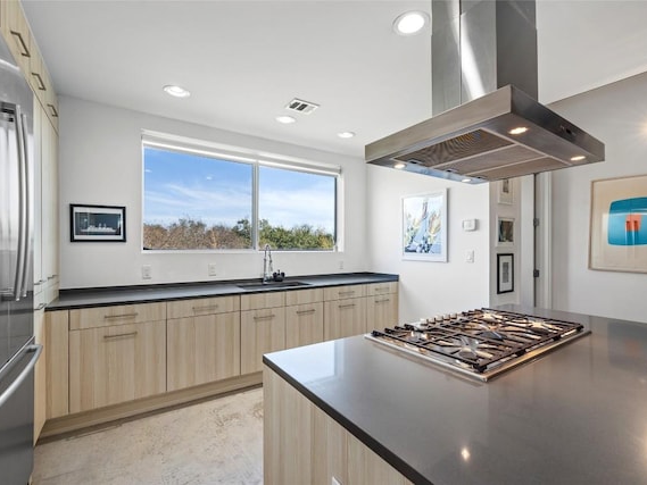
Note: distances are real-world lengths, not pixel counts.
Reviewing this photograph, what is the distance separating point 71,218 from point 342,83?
94.9 inches

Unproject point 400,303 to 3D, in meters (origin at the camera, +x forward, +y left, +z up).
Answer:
(4.01, -0.94, -0.75)

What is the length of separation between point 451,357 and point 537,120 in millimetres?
836

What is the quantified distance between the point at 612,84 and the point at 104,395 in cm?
453

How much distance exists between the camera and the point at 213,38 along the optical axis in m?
1.90

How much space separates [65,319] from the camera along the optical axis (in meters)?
2.15

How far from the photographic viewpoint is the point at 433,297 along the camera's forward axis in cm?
361

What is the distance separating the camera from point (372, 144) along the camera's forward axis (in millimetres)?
1503

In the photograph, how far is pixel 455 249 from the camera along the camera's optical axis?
3.41 metres

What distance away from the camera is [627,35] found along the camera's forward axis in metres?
1.92

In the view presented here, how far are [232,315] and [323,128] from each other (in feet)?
6.72

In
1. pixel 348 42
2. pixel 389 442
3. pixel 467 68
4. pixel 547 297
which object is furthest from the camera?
pixel 547 297

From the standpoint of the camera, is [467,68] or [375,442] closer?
[375,442]

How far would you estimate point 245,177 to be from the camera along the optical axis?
365 centimetres

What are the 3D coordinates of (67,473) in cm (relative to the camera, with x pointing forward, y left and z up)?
(184, 147, -132)

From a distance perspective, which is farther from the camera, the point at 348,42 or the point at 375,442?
the point at 348,42

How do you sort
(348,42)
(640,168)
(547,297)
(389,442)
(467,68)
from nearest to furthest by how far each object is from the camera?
(389,442) → (467,68) → (348,42) → (640,168) → (547,297)

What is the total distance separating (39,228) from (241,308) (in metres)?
1.51

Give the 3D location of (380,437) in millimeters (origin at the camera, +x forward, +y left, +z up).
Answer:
(713, -122, -424)

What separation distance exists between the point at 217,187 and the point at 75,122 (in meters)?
1.29

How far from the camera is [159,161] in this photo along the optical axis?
3.15m

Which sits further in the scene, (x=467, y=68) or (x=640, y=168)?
(x=640, y=168)

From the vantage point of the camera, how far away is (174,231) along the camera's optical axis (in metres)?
3.21
